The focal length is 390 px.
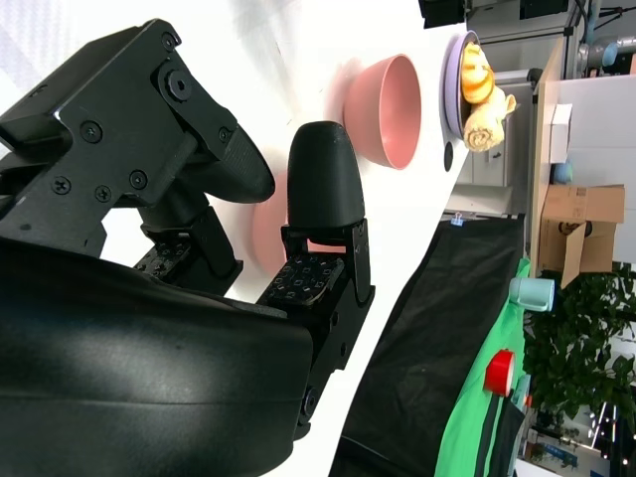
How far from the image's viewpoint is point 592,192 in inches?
73.59

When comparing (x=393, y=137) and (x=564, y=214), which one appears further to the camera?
(x=564, y=214)

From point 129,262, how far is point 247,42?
0.18 metres

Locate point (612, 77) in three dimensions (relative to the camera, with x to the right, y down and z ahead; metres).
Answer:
(1.315, -0.741, 1.743)

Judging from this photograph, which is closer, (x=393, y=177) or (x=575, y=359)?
(x=393, y=177)

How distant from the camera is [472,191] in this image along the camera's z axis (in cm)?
200.7

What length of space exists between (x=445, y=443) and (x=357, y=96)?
654mm

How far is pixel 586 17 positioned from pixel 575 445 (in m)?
3.93

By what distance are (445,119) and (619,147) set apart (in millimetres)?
1698

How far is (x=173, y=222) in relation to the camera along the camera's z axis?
0.393 ft

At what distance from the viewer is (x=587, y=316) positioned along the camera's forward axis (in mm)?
3730

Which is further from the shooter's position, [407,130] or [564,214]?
[564,214]

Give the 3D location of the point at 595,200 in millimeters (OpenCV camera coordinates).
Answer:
(1308, -196, 1842)

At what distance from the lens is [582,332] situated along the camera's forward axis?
3.70m

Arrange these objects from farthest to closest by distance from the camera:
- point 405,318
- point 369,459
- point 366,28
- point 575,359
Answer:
point 575,359 → point 405,318 → point 369,459 → point 366,28

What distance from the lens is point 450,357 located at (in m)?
0.84

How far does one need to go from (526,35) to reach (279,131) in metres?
2.18

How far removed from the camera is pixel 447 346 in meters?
0.86

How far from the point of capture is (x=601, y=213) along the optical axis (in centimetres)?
179.4

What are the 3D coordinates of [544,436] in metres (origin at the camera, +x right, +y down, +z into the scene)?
(2.345, 2.051, 4.061)

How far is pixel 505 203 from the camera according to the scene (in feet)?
6.30

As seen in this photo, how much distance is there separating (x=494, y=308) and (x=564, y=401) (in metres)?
3.48

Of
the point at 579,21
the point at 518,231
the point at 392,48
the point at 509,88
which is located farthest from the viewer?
the point at 579,21
